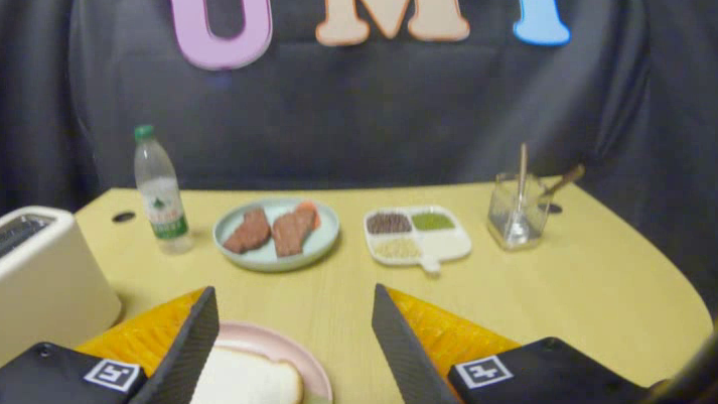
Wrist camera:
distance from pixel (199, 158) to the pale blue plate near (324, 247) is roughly 510 mm
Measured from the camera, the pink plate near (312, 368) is 285 mm away.
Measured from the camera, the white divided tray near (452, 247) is 506 mm away.
